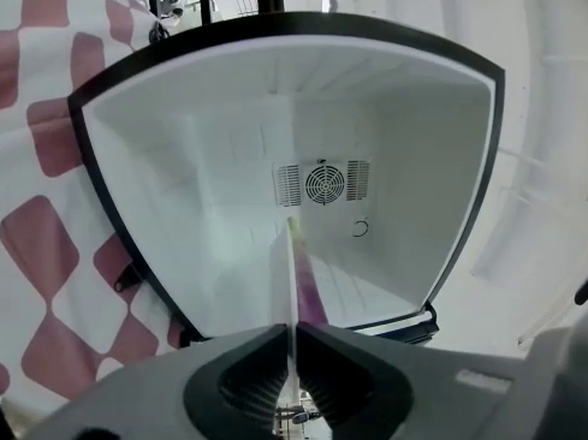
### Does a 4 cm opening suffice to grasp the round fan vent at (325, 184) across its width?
no

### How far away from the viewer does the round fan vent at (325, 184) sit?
roughly 38.0 cm

